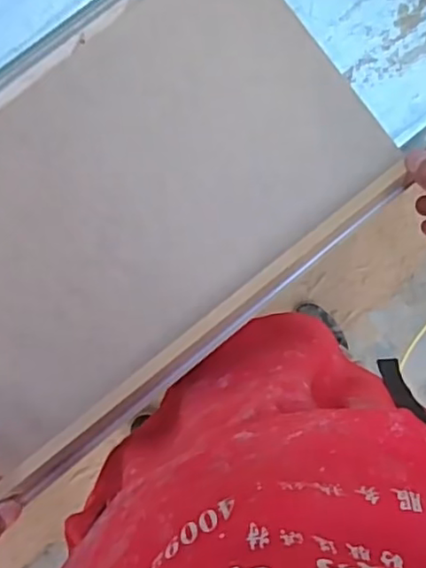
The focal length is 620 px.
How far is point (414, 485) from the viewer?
1.139ft

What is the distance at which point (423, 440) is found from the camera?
0.414 metres

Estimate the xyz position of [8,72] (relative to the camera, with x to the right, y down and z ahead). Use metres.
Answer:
(-0.170, -0.178, 0.589)

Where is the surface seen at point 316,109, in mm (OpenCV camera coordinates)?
(95, -155, 564)

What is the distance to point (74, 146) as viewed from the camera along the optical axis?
0.569 m

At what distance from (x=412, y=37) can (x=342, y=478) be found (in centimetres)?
42.5

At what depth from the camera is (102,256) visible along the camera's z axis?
565 mm

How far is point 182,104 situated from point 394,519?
391 mm

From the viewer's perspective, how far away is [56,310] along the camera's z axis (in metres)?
0.570

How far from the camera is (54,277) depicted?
0.572 m

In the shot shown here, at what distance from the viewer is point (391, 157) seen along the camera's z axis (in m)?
0.562

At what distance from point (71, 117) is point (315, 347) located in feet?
0.991

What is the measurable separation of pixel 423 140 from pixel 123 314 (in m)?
0.325

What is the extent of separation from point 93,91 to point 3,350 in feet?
0.771

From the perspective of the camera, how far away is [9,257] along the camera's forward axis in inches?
22.61

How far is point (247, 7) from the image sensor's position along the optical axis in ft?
1.861

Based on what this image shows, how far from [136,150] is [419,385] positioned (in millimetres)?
1095

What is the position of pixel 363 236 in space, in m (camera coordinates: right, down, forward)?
(0.360, -0.110, 1.449)
